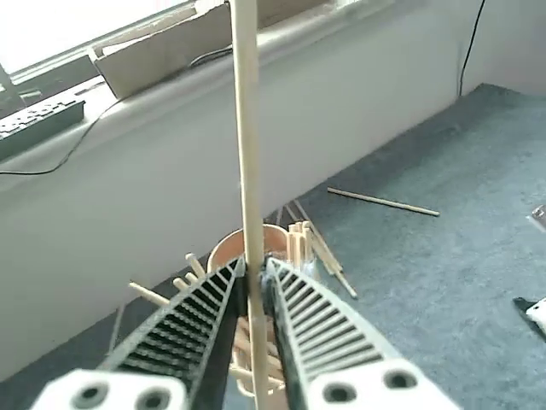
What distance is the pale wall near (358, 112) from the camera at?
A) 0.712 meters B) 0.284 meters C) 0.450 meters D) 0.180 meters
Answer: A
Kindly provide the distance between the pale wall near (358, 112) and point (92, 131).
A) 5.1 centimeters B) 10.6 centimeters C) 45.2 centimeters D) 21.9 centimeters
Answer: C
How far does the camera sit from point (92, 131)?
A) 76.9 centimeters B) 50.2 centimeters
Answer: B
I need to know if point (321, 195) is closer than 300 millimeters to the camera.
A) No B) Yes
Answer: A
